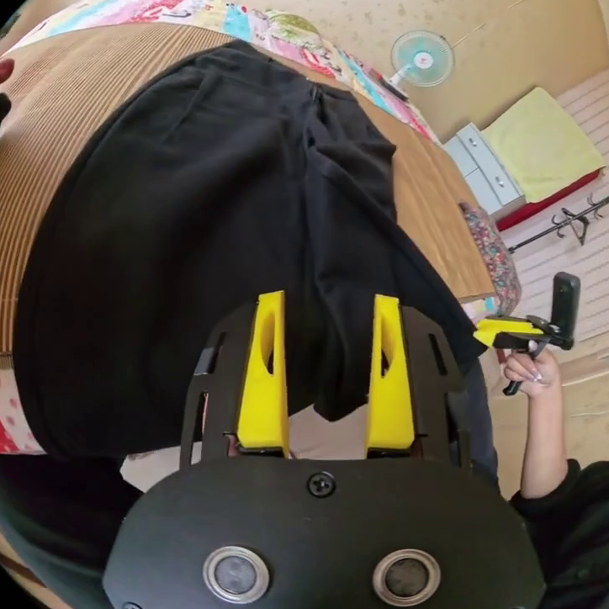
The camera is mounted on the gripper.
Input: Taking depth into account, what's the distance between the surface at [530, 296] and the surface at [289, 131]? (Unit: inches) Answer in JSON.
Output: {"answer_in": 108.6}
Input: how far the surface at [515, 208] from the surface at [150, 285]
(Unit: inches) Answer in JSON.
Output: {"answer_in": 103.5}
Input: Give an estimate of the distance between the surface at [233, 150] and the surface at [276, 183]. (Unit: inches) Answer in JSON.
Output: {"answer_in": 2.8}
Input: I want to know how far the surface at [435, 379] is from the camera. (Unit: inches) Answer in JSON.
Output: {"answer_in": 2.9}
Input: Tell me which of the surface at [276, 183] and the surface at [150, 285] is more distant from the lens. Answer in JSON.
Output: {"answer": "surface at [276, 183]"}
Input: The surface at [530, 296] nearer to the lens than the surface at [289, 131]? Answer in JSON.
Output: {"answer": false}
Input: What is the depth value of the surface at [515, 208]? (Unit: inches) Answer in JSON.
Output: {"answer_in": 60.1}
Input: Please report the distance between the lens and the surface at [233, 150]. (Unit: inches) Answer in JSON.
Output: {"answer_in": 10.0}
